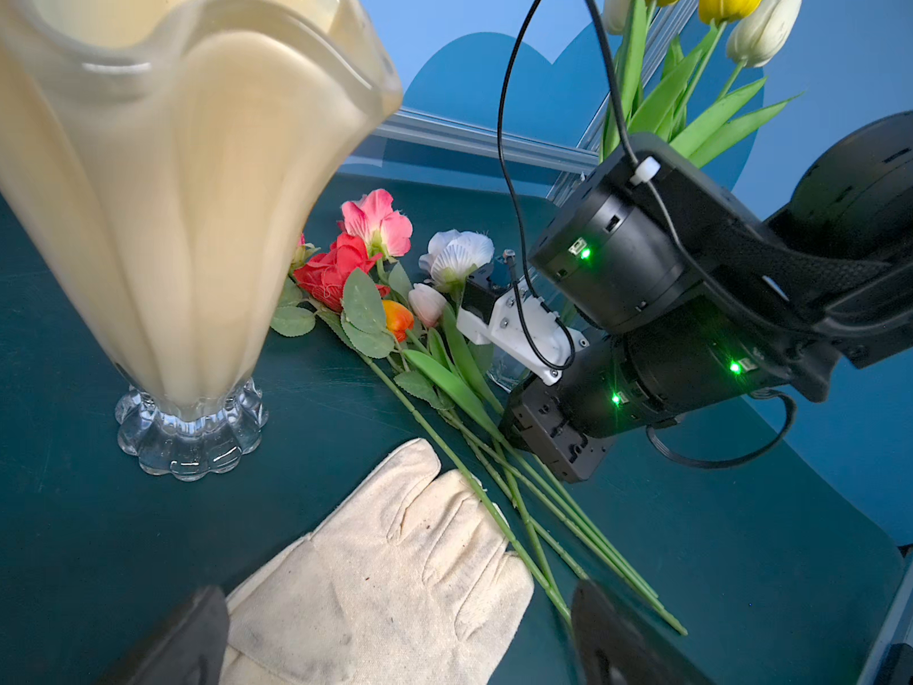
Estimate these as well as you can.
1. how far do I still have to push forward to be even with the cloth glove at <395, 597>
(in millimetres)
about 87mm
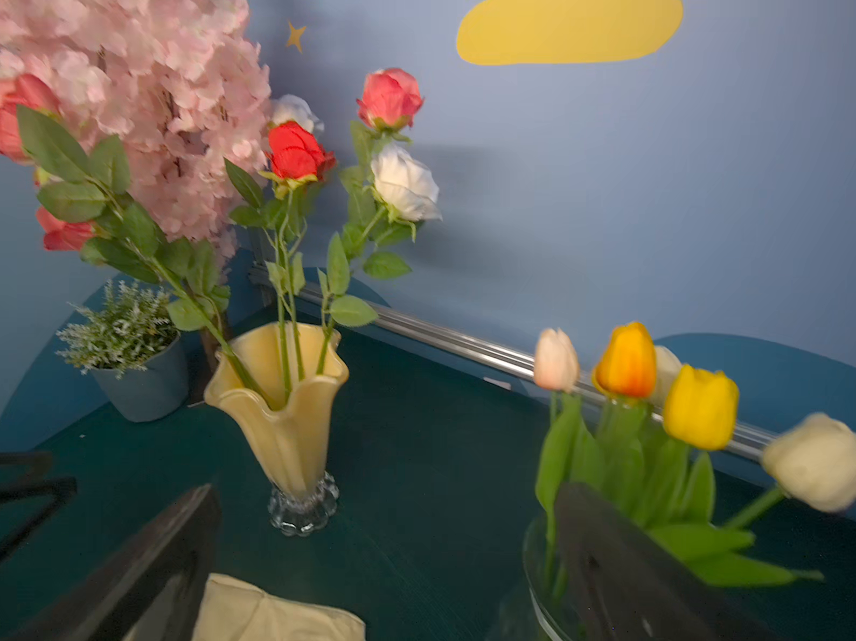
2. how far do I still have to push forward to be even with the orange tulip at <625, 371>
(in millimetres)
about 131mm
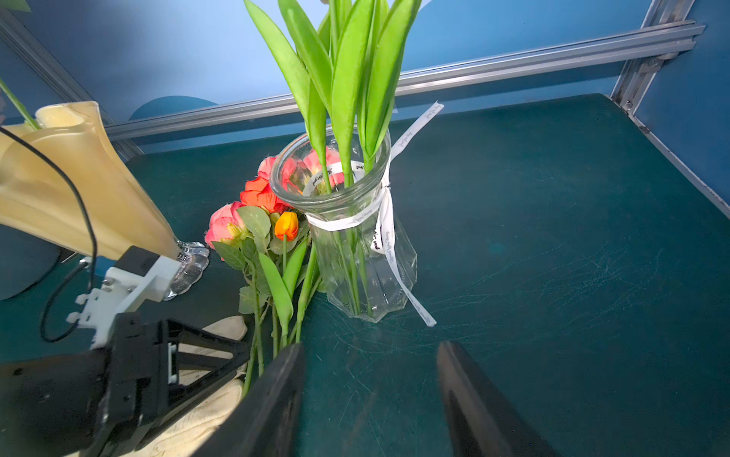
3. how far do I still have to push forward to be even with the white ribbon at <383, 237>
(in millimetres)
about 124mm
